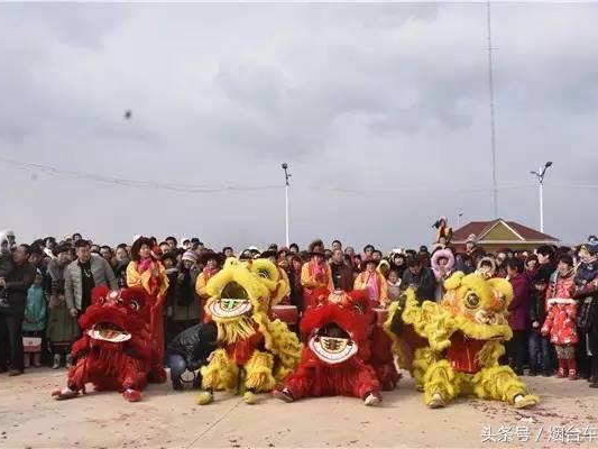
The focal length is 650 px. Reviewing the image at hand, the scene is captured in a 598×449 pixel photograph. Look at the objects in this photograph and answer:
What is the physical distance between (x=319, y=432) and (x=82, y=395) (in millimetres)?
2787

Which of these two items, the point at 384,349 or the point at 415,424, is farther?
the point at 384,349

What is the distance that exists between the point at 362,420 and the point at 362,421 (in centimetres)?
3

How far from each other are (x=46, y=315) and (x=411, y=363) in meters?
4.85

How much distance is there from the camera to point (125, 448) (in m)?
5.12

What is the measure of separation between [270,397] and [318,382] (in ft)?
1.63

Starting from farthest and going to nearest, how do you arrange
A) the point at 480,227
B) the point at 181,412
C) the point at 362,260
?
the point at 480,227
the point at 362,260
the point at 181,412

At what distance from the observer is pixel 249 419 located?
5.85 meters

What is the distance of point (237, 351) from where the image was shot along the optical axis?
6644 mm

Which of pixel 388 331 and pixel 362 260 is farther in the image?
pixel 362 260

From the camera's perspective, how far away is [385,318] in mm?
7275

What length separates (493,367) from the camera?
641 centimetres

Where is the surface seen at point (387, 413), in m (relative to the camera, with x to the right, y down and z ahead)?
(0.82, 1.74, 6.00)

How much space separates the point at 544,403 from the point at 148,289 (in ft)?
14.7

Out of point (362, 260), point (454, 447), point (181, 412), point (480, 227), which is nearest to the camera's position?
point (454, 447)

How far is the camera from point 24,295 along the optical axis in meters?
8.30

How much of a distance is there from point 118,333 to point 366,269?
3818mm

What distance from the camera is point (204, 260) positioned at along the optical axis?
8.38 meters

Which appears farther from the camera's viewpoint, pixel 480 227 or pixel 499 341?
pixel 480 227

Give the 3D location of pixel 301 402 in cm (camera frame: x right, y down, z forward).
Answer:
(2, 174, 639)

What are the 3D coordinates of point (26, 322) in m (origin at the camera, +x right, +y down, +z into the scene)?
(-3.55, 1.28, 8.53)

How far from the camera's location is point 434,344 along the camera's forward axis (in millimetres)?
6364

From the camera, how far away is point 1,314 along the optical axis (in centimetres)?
823
